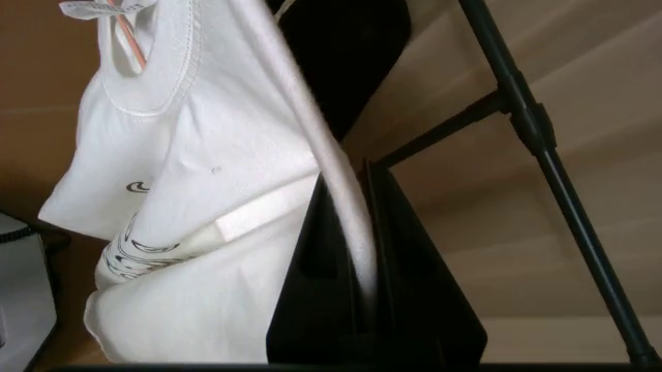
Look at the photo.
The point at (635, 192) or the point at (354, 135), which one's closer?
The point at (635, 192)
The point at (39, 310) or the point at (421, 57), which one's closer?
The point at (421, 57)
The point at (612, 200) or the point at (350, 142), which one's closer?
The point at (612, 200)
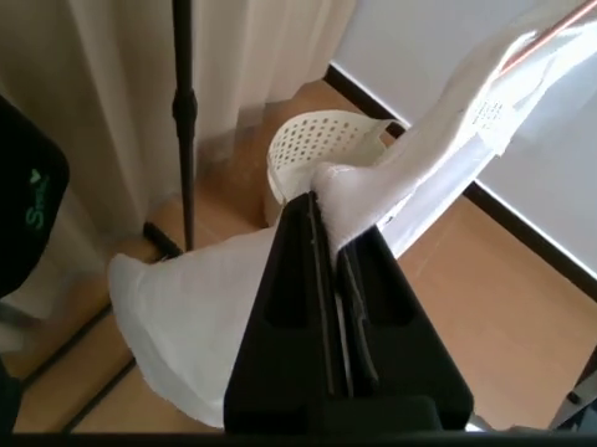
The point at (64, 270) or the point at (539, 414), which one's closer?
The point at (64, 270)
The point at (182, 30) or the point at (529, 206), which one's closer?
The point at (182, 30)
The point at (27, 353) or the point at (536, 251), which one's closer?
The point at (27, 353)
